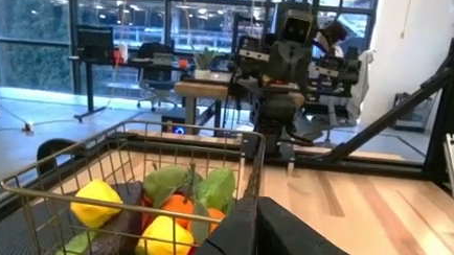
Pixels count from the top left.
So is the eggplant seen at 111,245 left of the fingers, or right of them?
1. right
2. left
2
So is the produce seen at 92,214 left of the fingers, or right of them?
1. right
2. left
2
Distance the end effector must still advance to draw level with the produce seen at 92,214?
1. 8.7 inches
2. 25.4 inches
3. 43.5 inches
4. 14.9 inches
1
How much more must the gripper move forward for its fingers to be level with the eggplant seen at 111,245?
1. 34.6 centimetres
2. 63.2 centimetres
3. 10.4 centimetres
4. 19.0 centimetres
4
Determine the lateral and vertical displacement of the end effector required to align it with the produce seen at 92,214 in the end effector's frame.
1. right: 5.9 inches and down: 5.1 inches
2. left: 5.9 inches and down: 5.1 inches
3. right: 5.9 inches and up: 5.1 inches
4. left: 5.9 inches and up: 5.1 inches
2
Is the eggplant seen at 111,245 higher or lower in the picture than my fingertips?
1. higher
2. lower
2
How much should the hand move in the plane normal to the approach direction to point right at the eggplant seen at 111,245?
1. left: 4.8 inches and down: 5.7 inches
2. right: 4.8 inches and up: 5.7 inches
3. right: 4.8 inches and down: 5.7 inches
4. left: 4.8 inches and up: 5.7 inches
1
